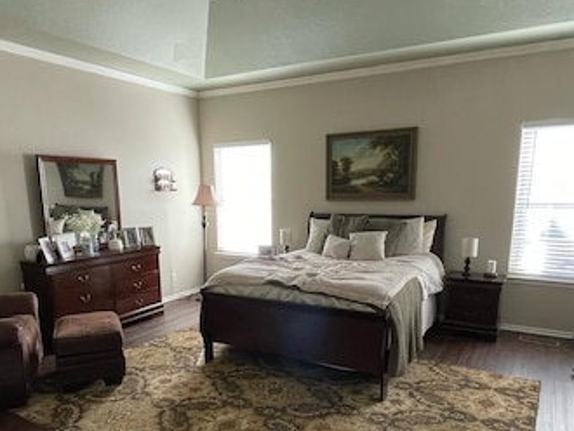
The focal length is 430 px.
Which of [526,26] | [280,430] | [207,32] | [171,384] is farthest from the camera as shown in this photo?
[207,32]

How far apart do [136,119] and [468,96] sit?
12.7 feet

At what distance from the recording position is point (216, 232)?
265 inches

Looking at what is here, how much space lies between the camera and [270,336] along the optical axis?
143 inches

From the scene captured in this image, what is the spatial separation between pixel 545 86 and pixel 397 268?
2.42m

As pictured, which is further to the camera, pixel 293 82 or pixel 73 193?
pixel 293 82

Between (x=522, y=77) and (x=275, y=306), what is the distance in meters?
3.48

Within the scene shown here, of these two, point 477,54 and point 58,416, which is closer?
point 58,416

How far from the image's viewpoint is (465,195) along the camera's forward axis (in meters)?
5.02

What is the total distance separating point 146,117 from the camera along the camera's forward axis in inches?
227

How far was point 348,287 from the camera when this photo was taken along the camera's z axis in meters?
3.34

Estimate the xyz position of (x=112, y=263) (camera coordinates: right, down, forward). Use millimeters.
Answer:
(-1925, 554, 4687)

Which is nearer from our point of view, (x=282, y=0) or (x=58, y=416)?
(x=58, y=416)

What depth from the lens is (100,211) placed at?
16.4ft

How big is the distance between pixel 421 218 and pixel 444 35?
181 cm

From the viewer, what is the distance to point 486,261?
4890mm

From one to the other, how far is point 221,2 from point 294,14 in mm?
767

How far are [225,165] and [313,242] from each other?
2.06 m

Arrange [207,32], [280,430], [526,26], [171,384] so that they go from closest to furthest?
[280,430] < [171,384] < [526,26] < [207,32]

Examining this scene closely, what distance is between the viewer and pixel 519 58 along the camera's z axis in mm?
4777

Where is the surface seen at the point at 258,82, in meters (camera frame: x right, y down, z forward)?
(-0.40, -1.71, 6.18)

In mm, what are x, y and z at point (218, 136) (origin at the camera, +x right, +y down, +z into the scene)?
(-1016, -1087, 6577)

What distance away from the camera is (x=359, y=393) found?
127 inches
